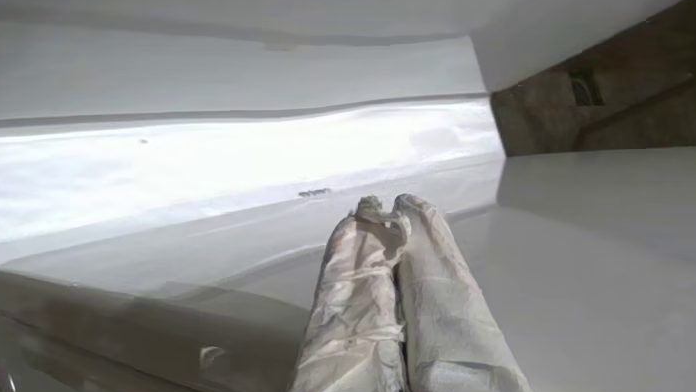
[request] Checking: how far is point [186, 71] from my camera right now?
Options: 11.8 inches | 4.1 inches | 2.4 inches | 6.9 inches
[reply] 11.8 inches
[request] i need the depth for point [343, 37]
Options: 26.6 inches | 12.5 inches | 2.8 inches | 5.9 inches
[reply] 12.5 inches
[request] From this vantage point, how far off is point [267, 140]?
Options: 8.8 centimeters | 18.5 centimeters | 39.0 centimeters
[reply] 39.0 centimeters
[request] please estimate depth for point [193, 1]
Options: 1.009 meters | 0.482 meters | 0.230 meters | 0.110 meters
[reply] 0.230 meters
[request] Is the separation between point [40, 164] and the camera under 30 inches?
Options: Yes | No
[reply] Yes
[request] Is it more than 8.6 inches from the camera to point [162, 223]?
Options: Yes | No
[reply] Yes
